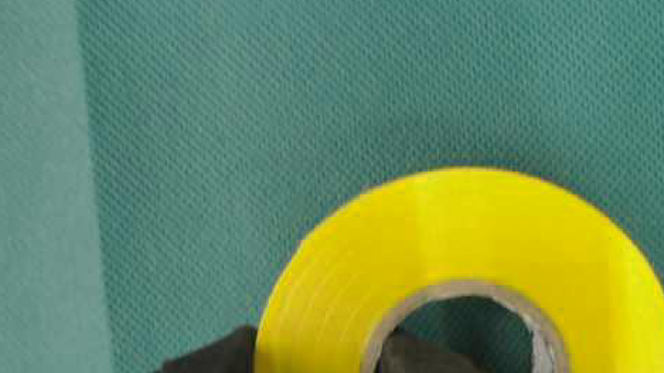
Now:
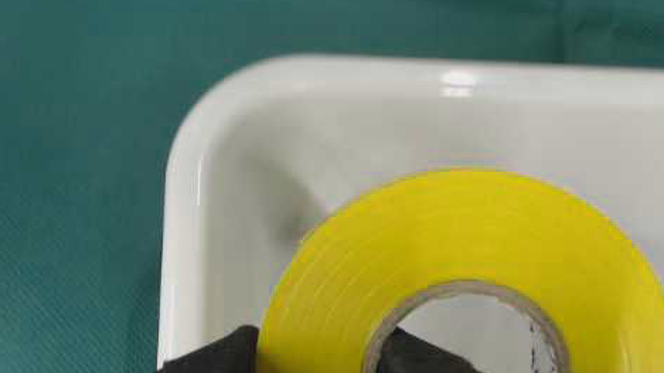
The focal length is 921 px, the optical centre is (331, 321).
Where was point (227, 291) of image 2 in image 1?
out of view
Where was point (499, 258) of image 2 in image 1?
moved
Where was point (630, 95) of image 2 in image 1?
out of view
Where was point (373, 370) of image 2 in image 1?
moved
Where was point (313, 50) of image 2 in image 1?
out of view
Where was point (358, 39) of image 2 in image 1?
out of view
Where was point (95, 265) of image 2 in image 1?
out of view
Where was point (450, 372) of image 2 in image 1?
on the gripper
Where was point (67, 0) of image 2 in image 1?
out of view
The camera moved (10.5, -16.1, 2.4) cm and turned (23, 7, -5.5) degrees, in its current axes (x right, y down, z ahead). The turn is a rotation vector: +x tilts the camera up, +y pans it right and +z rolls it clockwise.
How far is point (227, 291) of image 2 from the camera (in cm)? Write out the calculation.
Match in image 1: out of view, so can't triangulate
Depth by eye ≈ 19.7 cm
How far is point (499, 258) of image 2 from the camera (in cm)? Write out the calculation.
Match in image 1: it moved, so can't triangulate
Depth by eye ≈ 13.1 cm
